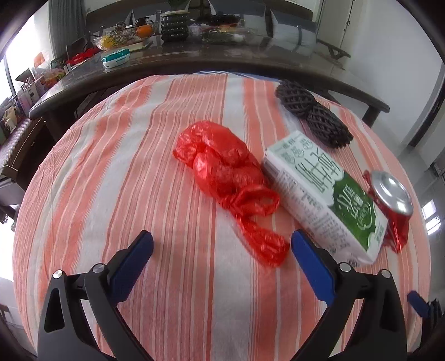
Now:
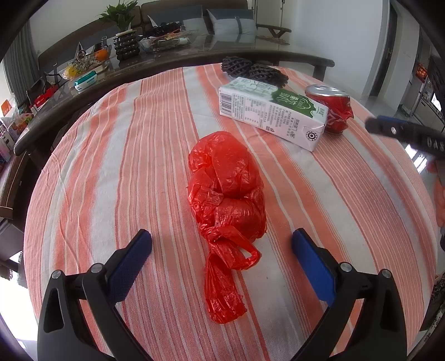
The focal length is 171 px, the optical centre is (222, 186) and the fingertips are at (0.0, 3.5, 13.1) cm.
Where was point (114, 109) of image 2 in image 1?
[126, 116]
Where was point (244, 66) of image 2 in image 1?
[305, 102]
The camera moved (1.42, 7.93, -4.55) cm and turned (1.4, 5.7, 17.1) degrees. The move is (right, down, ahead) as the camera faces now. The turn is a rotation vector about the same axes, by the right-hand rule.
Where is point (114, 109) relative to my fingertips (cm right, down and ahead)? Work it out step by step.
Same point in image 1: (126, 116)
Lens distortion: too large to triangulate
Depth ~ 21.3 cm
Right of the camera ~ -17.4 cm
Down from the camera ~ -12.4 cm
From the fingertips = (right, down, depth) - fingertips = (-17.4, -12.4, 21.3) - (0.0, 3.5, 13.1) = (-17.4, -15.9, 8.2) cm
Between the fingers? no
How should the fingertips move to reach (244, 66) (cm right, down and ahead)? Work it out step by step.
Same point in image 1: (305, 102)
Lens distortion: too large to triangulate
Depth ~ 23.9 cm
Right of the camera ~ 3.8 cm
Down from the camera ~ -20.8 cm
From the fingertips = (right, down, depth) - fingertips = (3.8, -20.8, 23.9) - (0.0, 3.5, 13.1) = (3.8, -24.3, 10.8) cm
Between the fingers? no
